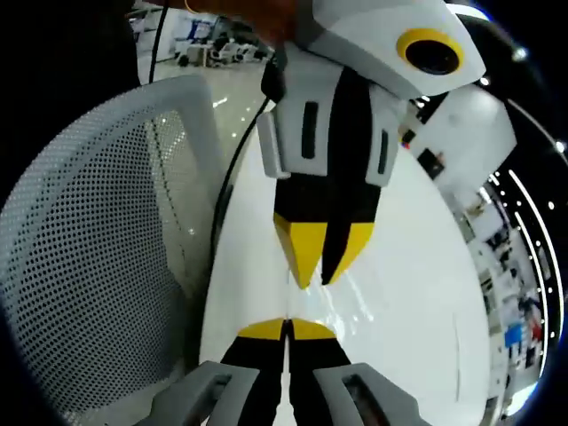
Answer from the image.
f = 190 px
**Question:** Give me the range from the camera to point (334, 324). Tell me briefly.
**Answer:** From where the picture was taken, point (334, 324) is about 19.9cm away.

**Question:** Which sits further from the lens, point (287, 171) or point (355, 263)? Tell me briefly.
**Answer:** Of the pair point (355, 263) and point (287, 171), the one farther out is point (355, 263).

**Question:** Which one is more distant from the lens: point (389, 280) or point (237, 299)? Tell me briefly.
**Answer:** In this photo, of point (389, 280) and point (237, 299), the more distant one is point (389, 280).

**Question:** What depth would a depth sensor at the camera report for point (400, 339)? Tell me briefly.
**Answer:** Measured from the camera, point (400, 339) is 21.7cm away.

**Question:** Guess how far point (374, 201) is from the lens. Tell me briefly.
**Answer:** Point (374, 201) appears at a camera distance of 10.3cm.

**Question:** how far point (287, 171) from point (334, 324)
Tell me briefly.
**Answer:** Point (287, 171) and point (334, 324) sit about 19.3cm from each other.

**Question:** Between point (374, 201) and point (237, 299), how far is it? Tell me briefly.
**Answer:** Going straight from point (237, 299) to point (374, 201) covers 15.4cm.

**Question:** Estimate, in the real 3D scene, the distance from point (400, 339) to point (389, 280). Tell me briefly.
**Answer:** Point (400, 339) and point (389, 280) sit about 10.6cm from each other.

